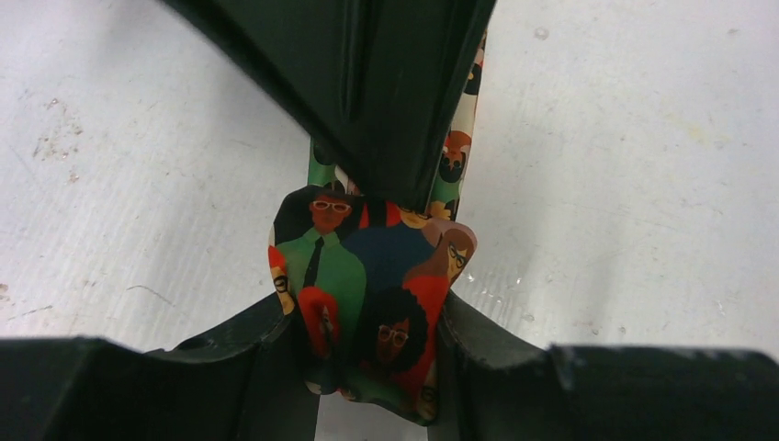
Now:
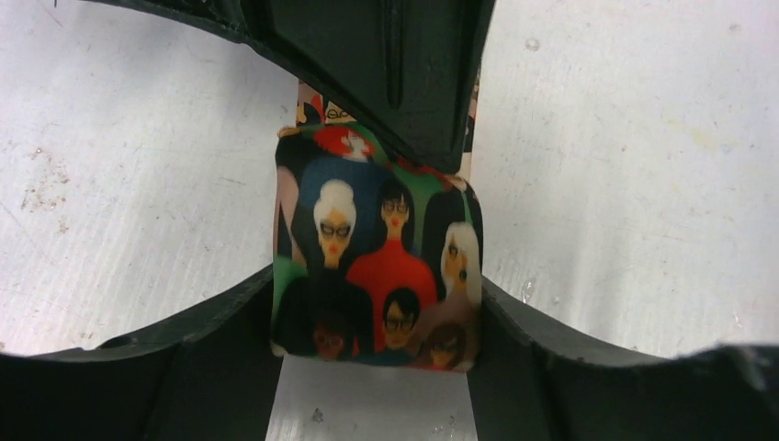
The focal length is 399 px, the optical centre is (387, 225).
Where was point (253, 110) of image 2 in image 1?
hidden
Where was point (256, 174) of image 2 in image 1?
[267, 138]
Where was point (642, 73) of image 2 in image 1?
[644, 68]
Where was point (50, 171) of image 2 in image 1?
[64, 122]
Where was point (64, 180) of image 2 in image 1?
[78, 131]
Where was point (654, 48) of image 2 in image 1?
[657, 45]
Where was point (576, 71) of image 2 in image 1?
[581, 61]
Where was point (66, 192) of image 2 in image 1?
[79, 143]
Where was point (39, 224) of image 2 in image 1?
[50, 172]
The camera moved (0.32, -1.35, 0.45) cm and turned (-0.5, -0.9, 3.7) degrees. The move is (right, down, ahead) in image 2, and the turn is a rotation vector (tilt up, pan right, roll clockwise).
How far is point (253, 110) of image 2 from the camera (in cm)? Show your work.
Match in image 1: hidden, so can't triangulate
Estimated depth: about 16.2 cm
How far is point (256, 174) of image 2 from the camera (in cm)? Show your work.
Match in image 1: (267, 138)
Lens distortion: small
Corrected for the turn = (267, 138) rotated by (0.5, 0.9, -3.7) degrees = (268, 142)
Disparity in y = 142 - 174 = -32 px
Pixels from centre = 142 - 225 = -83 px
Depth = (focal length * move down - pixels from centre * move ahead) / disparity = (399 * (-1.35) - (-83) * 0.45) / (-32) = (-538.65 - (-37.35)) / (-32) = -501.3 / (-32) = 15.7 cm
